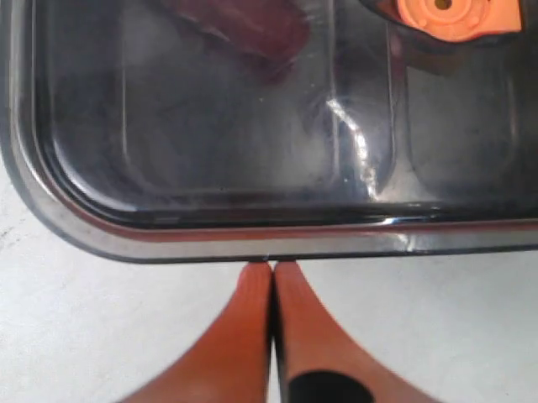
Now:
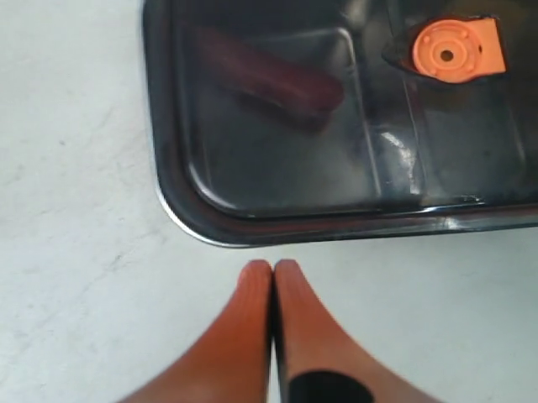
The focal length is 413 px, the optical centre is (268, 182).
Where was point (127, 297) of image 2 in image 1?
[17, 285]
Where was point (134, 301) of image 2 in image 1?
[26, 290]
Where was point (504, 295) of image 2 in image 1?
[480, 283]
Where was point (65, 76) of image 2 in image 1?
out of view
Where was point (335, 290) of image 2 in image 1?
hidden
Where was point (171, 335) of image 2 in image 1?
[74, 331]
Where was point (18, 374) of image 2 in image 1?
out of view
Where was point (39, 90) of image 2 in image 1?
out of view
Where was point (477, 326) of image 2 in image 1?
[446, 319]
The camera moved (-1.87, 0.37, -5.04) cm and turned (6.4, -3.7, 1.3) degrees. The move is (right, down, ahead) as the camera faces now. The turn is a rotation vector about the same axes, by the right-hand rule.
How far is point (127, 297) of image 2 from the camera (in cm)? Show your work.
Match in image 1: (17, 285)
Lens distortion: small
Without the rotation = (17, 285) rotated by (-6.4, 3.7, -1.3) degrees = (47, 336)
Parallax in x = 47 - 127 = -80 px
Pixels from centre = 47 - 268 = -221 px
Depth = (focal length · move right - pixels from centre · move ahead) / parallax = (413 · (-1.87) - (-221) · (-5.04)) / (-80) = (-772.31 - 1113.84) / (-80) = -1886.15 / (-80) = 23.6 cm
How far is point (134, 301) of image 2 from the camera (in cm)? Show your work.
Match in image 1: (26, 290)
Lens distortion: small
Without the rotation = (26, 290) rotated by (-6.4, 3.7, -1.3) degrees = (56, 341)
Parallax in x = 56 - 134 = -78 px
Pixels from centre = 56 - 268 = -212 px
Depth = (focal length · move right - pixels from centre · move ahead) / parallax = (413 · (-1.87) - (-212) · (-5.04)) / (-78) = (-772.31 - 1068.48) / (-78) = -1840.79 / (-78) = 23.6 cm
